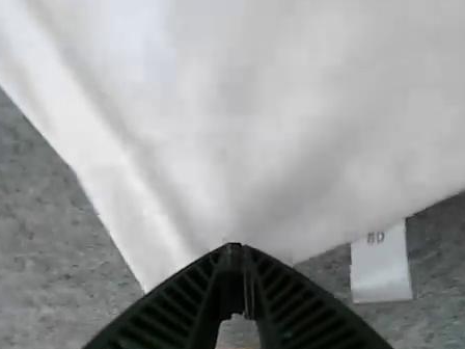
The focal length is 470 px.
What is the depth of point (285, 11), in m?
0.105
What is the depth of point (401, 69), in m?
0.114
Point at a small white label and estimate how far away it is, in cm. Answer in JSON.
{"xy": [380, 265], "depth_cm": 17.1}
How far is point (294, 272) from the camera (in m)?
0.115
